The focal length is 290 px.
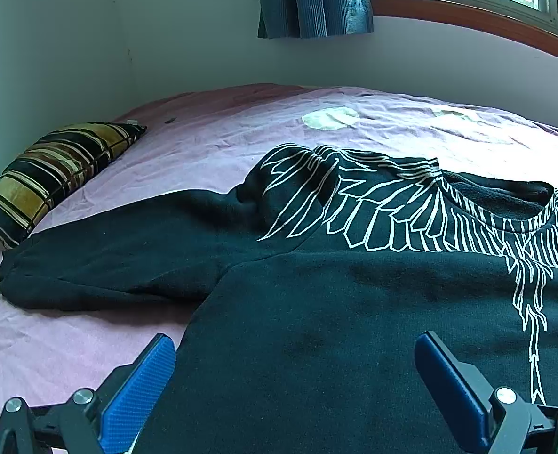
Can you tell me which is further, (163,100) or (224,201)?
(163,100)

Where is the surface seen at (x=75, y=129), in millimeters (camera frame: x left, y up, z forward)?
(505, 255, 564)

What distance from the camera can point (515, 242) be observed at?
0.25 meters

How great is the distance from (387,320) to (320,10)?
643mm

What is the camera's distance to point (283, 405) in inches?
6.24

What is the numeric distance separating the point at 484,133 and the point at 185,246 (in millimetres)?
566

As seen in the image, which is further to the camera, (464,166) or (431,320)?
(464,166)

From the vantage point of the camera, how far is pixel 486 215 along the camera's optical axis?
0.915 ft

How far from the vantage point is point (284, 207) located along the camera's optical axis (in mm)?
312

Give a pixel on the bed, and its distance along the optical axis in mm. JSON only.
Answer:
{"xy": [60, 350], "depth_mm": 211}

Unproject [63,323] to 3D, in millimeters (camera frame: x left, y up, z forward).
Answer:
(235, -96, 237)

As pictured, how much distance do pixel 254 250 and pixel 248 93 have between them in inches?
21.86

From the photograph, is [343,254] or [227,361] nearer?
[227,361]

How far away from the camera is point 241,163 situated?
0.45 metres

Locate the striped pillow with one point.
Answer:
(51, 171)

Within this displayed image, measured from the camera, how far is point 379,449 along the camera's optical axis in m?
0.13

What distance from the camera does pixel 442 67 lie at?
2.060 ft

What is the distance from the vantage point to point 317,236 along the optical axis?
0.29m

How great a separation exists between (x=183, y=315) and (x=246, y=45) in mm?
850
